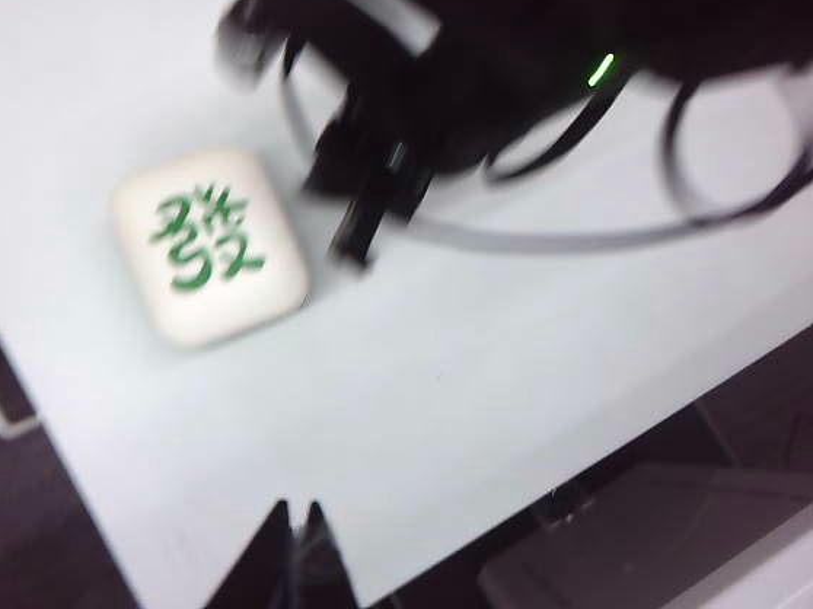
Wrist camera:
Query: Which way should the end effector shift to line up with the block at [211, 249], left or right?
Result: left
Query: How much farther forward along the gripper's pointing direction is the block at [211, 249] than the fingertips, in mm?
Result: 230 mm
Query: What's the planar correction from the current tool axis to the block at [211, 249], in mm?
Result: left 67 mm, down 78 mm
